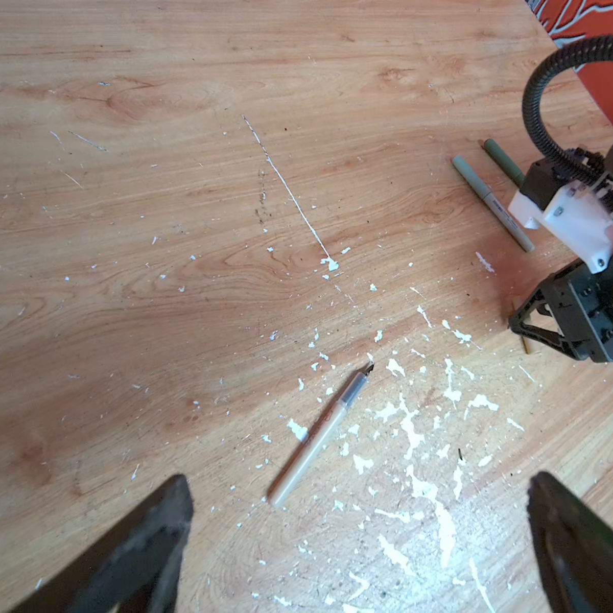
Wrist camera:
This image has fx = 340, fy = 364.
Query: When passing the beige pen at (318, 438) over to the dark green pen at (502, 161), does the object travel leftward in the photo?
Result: no
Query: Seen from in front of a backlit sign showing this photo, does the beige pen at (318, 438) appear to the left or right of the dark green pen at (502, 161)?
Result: left
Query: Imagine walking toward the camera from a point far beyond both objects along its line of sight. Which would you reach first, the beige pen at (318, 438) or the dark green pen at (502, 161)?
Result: the dark green pen
